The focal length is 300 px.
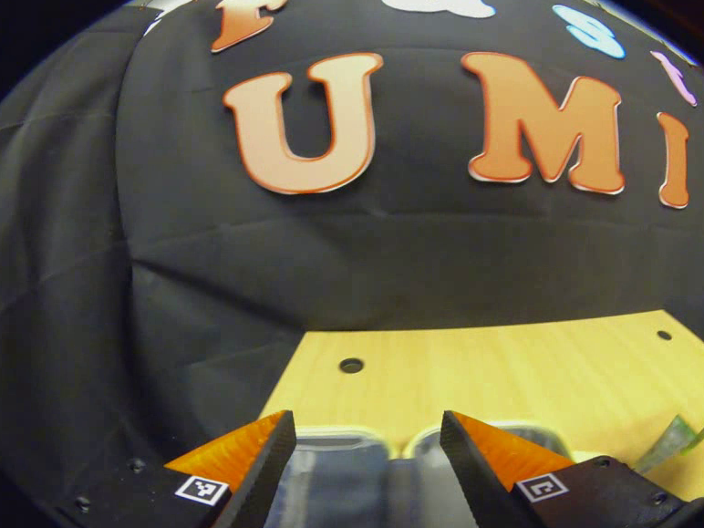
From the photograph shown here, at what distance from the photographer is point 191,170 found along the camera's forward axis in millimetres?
549

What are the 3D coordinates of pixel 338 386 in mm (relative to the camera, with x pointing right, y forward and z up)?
(-28, 522, -269)

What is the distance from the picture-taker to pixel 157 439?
55.7 centimetres

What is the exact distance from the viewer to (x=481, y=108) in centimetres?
41.8

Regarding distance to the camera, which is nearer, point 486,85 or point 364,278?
point 486,85

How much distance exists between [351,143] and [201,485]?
544 mm

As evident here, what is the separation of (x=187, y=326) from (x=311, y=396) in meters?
0.416

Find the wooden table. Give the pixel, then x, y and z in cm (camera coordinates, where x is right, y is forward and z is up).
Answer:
(512, 371), at (32.4, 48.4, -23.9)

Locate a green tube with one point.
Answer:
(670,440)

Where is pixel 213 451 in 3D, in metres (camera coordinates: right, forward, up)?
(-0.060, 0.088, -0.087)

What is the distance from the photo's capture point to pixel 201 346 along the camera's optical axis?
2.257 feet

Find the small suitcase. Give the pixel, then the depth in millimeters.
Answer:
(331, 507), 238 millimeters

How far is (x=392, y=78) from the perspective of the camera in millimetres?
423

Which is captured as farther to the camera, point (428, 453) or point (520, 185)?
point (520, 185)

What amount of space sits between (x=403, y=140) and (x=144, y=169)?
59.7cm

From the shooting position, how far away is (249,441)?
0.102m

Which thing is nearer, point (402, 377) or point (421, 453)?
point (421, 453)

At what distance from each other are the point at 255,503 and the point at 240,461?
0.023 meters

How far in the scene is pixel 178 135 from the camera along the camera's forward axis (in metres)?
0.515

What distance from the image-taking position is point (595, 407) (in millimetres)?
326
